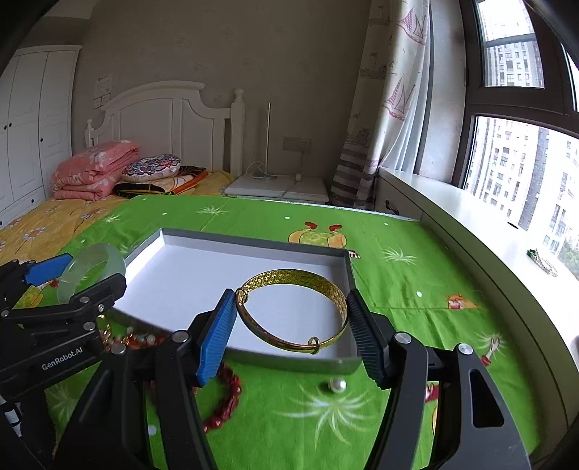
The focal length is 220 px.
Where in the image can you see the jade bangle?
(105,259)

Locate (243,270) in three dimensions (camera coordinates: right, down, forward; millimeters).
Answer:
(-64, 43, 294)

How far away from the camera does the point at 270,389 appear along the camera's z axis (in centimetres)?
16.1

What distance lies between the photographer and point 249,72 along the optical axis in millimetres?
1099

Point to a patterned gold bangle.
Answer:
(300, 280)

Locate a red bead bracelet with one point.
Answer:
(224,404)

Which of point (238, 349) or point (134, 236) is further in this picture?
point (134, 236)

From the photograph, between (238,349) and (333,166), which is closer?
(238,349)

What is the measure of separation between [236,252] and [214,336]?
0.823ft

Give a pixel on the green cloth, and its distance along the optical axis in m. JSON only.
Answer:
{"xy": [415, 289], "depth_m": 0.284}

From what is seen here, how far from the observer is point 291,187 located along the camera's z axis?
115.7cm

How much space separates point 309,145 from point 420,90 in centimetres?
77.7

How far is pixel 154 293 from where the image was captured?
0.24m

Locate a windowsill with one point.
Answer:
(488, 231)

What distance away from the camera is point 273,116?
1.24m

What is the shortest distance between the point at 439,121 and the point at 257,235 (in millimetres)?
972

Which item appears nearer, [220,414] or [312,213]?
[220,414]

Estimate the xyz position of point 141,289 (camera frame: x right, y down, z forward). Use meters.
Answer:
(-0.194, 0.065, 0.237)

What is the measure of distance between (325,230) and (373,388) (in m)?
0.31

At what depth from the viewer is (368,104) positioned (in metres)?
0.91

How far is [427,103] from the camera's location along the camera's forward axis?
28.07 inches

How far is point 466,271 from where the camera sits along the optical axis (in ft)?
1.07
